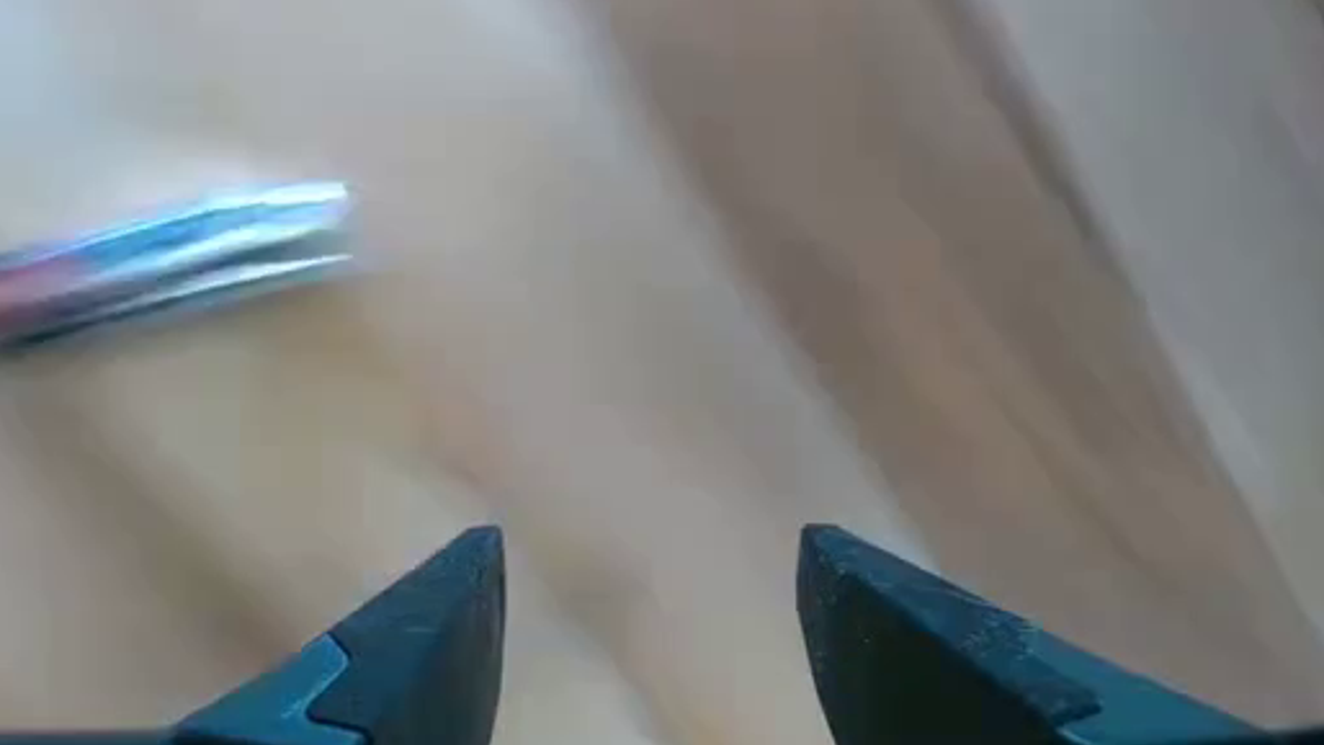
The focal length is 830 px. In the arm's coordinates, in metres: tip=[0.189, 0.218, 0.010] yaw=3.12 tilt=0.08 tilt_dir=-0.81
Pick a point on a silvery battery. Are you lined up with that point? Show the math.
Silvery battery: at (135, 261)
Where the gripper would land: (659, 498)
Offset right in the image ~ -0.076 m
Offset up in the image ~ 0.035 m
Image right, in the arm's axes = (cos(yaw), sin(yaw)) = (cos(3.12), sin(3.12)) = (-1.000, 0.022)
Image up, in the arm's axes = (-sin(yaw), cos(yaw)) = (-0.022, -1.000)
Move = offset right * image right + offset up * image up = -0.076 * (-1.000, 0.022) + 0.035 * (-0.022, -1.000) = (0.075, -0.037) m
Goal = tip + move = (0.189, 0.218) + (0.075, -0.037) = (0.264, 0.181) m
Distance to move = sqrt(0.075**2 + (-0.037)**2) = 0.084 m
Lined up (within 0.02 m)? 0.084 >= 0.02, so no
